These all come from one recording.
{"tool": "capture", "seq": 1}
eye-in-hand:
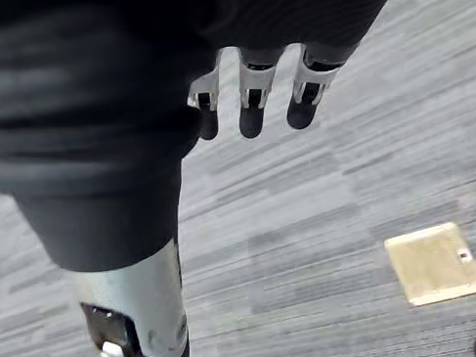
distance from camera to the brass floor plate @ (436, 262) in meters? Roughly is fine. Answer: The brass floor plate @ (436, 262) sits about 0.52m away.
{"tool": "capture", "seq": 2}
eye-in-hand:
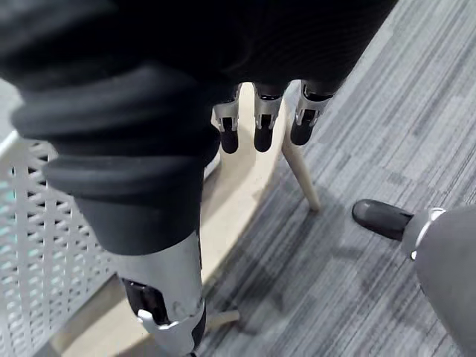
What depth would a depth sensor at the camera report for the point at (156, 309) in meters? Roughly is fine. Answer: 0.08m or so.
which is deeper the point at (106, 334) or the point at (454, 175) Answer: the point at (454, 175)
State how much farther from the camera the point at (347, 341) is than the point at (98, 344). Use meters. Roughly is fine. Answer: Close to 0.27m.
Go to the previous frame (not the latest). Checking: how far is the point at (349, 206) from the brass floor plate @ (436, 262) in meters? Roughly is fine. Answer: Estimated: 0.16m.
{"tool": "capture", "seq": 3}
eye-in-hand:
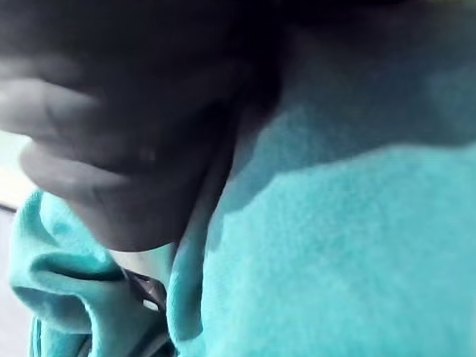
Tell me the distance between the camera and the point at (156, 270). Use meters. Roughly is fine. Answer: 0.08m or so.
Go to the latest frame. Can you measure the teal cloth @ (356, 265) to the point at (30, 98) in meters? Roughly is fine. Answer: They're about 0.06m apart.
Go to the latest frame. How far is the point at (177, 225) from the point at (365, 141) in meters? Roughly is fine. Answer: Close to 0.05m.
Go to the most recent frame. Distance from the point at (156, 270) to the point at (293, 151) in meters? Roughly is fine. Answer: Estimated: 0.05m.
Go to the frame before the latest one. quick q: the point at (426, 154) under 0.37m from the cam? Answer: no
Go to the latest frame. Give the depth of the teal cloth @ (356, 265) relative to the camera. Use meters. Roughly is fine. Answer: 0.05m, roughly.
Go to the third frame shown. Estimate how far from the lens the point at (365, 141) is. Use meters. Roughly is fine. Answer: The camera is 0.06m from the point at (365, 141).
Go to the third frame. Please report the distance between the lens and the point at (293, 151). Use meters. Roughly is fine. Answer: Roughly 0.06m from the viewpoint.
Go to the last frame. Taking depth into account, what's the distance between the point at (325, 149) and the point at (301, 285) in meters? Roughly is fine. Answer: Roughly 0.03m.
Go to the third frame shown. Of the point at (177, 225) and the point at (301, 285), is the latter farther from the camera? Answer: no
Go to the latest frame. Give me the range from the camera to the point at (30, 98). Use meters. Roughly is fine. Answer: Estimated at 0.05m.
